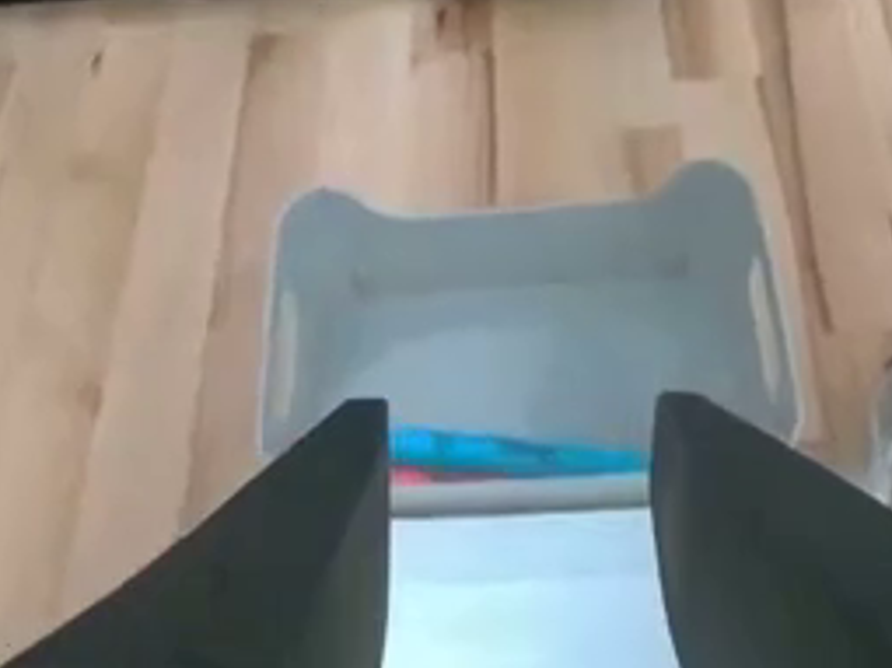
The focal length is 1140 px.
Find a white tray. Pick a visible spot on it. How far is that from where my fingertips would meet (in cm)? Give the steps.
Where the fingertips would meet: pixel (530, 441), depth: about 10.9 cm
White tray: pixel (512, 323), depth: about 51.5 cm
Forward = object depth - fingertip depth = 51.5 - 10.9 = 40.6 cm
Right of the fingertips: about 3.1 cm
Down from the fingertips: about 1.6 cm
Straight-line distance = sqrt(forward^2 + right^2 + down^2) = sqrt(40.6^2 + 3.1^2 + 1.6^2) = 40.7 cm
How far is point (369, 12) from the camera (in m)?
0.653
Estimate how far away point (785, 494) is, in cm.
8.2
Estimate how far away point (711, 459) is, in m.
0.090
